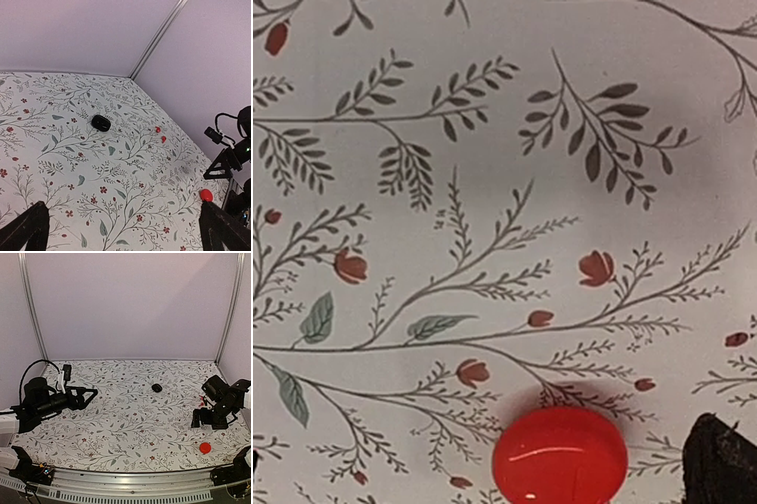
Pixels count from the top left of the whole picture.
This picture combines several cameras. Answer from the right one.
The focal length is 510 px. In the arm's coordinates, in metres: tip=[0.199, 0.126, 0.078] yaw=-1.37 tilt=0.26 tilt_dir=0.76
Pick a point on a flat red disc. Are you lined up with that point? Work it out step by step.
Flat red disc: at (560, 458)
Where the gripper would land: (496, 308)
Gap right in the picture ≈ 0.024 m
Gap up in the picture ≈ -0.048 m
Picture right, in the arm's axes = (cos(yaw), sin(yaw)) = (cos(-1.37), sin(-1.37)) = (0.199, -0.980)
Picture up, in the arm's axes = (-sin(yaw), cos(yaw)) = (0.980, 0.199)
Move = gap right × picture right + gap up × picture up = 0.024 × (0.199, -0.980) + (-0.048) × (0.980, 0.199) = (-0.042, -0.033) m
Target = tip + move = (0.199, 0.126) + (-0.042, -0.033) = (0.157, 0.093) m
Distance to move = √((-0.042)² + (-0.033)²) = 0.053 m
Lined up (within 0.02 m)? 0.053 ≥ 0.02, so no
